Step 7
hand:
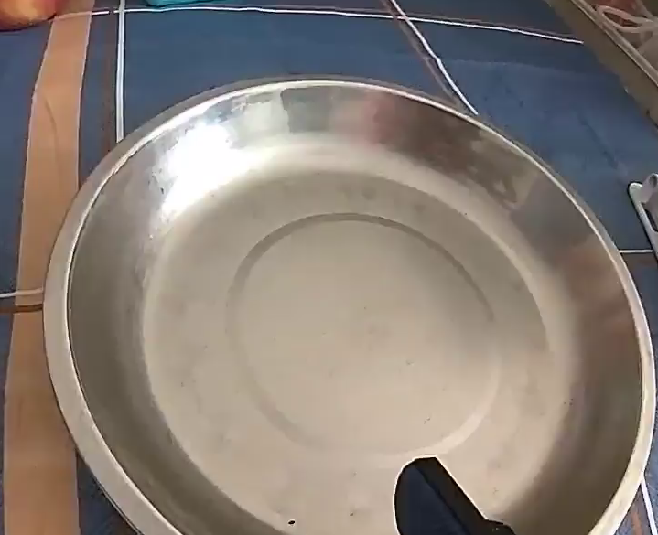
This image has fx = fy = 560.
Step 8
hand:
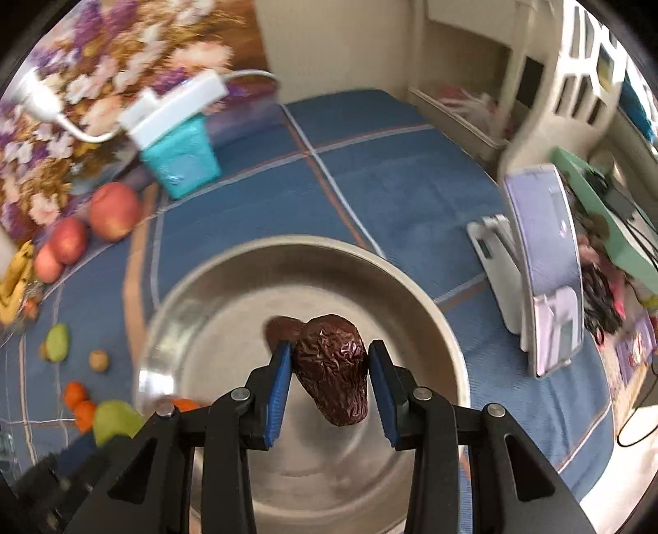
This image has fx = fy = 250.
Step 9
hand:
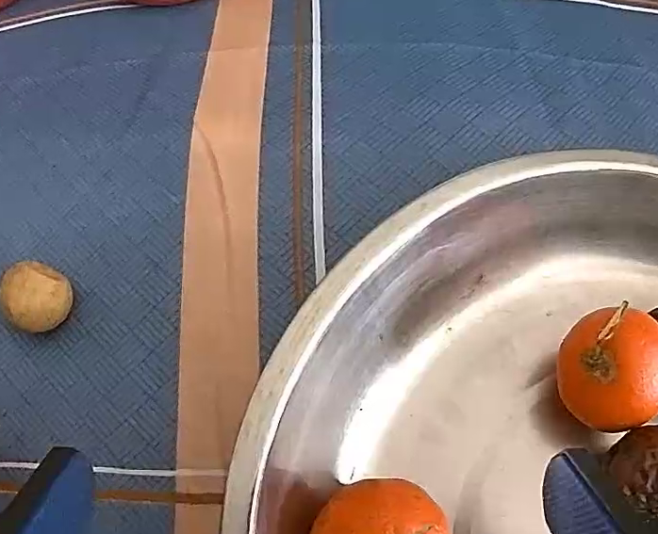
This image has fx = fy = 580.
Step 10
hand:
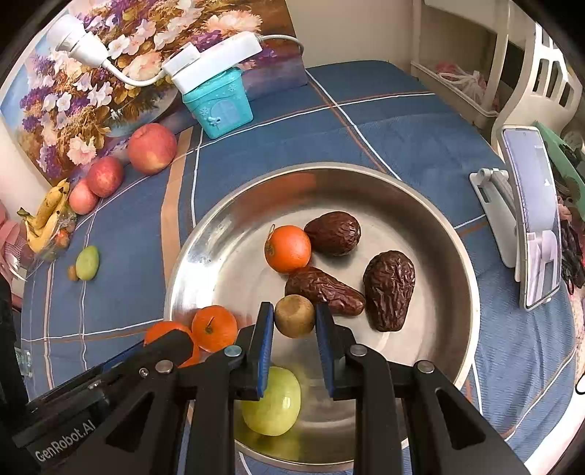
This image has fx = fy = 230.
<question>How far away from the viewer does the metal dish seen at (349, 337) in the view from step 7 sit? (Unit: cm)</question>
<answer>21.7 centimeters.</answer>
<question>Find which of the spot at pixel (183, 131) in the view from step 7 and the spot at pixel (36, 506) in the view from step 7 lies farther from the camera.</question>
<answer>The spot at pixel (183, 131) in the view from step 7.</answer>
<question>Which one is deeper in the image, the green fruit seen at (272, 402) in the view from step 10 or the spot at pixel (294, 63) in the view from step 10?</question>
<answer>The spot at pixel (294, 63) in the view from step 10.</answer>
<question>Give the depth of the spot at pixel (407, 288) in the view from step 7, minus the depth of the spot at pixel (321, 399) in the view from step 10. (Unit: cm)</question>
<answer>9.8 centimeters.</answer>
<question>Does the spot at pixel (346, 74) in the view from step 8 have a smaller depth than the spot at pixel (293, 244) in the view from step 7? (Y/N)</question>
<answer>N.</answer>
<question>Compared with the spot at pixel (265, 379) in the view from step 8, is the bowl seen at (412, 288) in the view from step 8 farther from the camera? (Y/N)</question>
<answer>Y.</answer>
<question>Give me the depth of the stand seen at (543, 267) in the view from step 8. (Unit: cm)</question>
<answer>13.2 centimeters.</answer>
